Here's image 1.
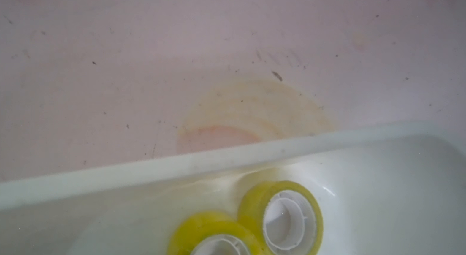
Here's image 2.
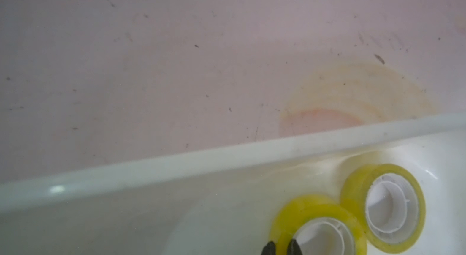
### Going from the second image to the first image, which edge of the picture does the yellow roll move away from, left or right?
Right.

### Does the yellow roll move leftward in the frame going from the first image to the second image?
No.

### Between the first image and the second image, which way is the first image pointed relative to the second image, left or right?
Right.

